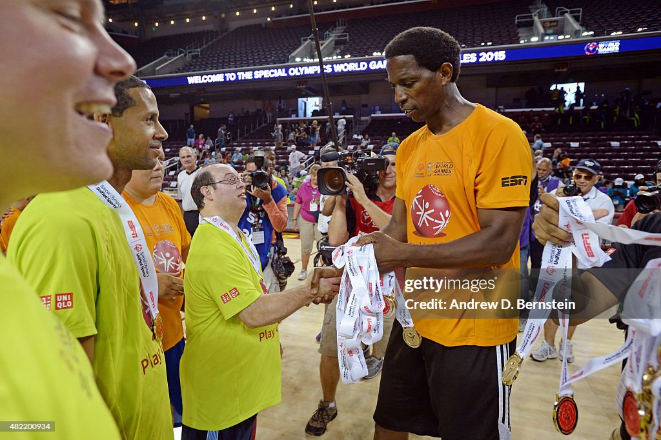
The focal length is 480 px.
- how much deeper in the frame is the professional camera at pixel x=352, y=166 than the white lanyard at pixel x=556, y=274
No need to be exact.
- 87 centimetres, approximately.
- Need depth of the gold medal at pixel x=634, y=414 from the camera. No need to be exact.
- Close to 85 centimetres.
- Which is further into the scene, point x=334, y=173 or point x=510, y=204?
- It's point x=334, y=173.
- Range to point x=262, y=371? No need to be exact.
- Roughly 131 centimetres.
